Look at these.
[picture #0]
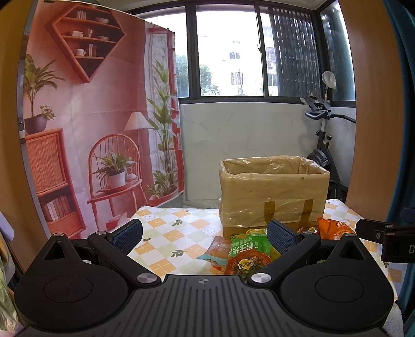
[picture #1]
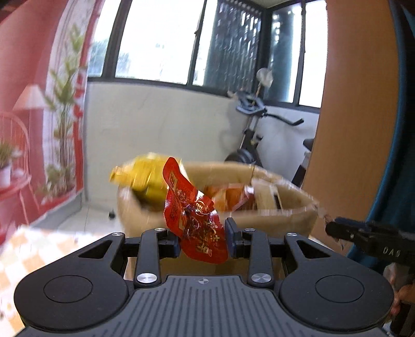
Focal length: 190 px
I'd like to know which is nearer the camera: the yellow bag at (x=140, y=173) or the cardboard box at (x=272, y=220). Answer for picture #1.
the cardboard box
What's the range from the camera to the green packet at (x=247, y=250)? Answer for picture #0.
35.3 cm
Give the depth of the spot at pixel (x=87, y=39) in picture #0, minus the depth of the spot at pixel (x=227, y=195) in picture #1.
38.9 cm
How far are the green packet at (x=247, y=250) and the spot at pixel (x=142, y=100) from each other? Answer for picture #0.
118.6 cm
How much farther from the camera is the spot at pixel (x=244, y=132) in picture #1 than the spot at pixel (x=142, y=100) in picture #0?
26.2 cm
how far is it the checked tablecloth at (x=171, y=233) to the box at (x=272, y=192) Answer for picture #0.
34.3 cm
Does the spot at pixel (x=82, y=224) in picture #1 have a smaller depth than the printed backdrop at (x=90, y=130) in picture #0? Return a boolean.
false
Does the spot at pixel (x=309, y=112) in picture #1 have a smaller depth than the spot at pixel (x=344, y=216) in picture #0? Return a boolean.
false
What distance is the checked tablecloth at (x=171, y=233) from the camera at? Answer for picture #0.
60.1 cm
